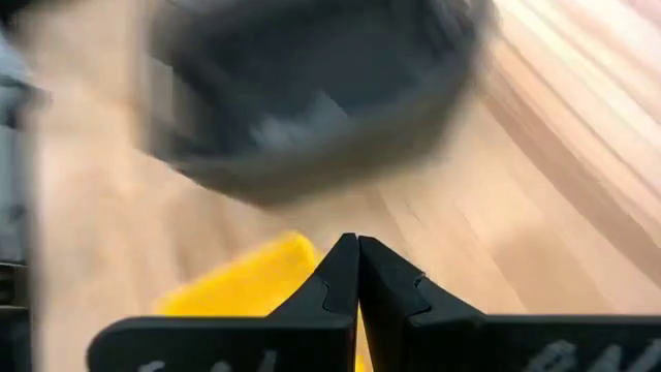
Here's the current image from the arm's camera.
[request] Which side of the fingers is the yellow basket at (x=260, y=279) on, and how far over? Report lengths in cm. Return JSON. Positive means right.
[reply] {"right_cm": -6}
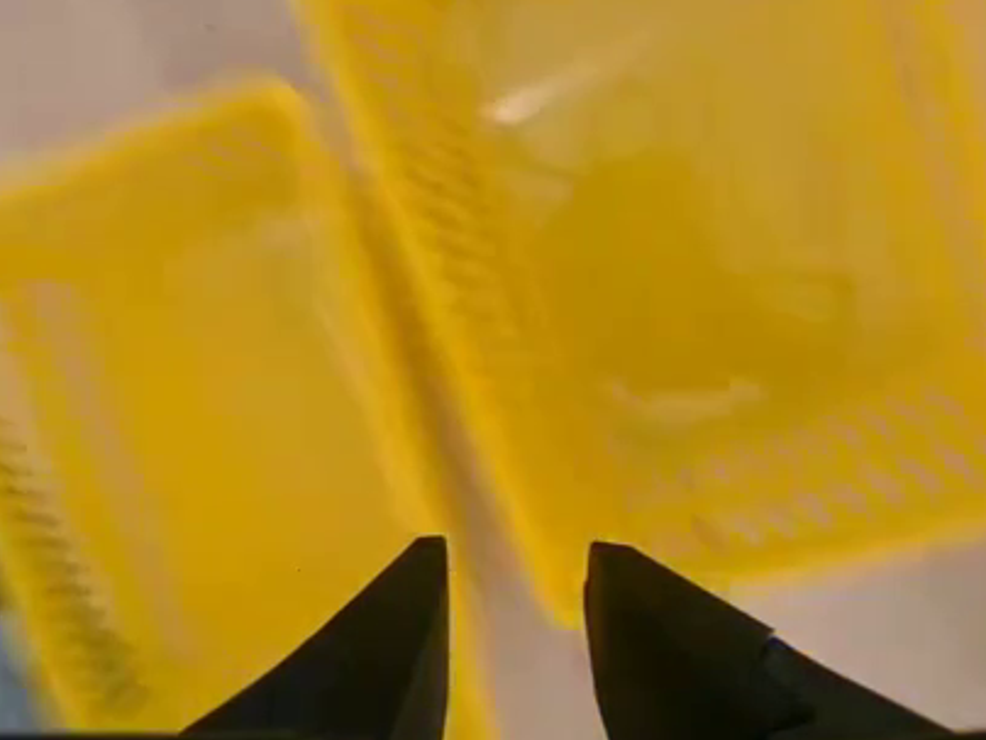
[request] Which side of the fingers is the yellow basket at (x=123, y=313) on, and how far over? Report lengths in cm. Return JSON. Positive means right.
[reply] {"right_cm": -10}
